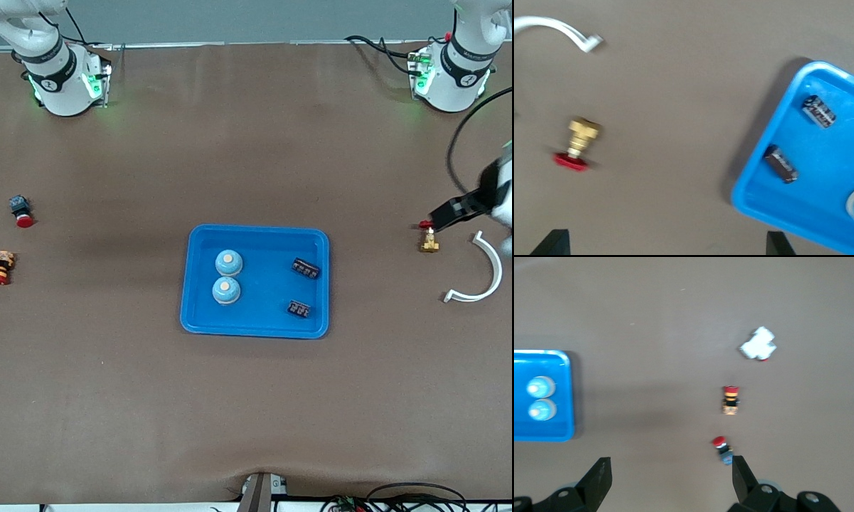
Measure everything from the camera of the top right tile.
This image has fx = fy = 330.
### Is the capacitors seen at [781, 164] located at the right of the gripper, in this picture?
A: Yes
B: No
A

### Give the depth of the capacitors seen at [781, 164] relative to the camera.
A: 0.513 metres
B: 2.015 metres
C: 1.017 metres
A

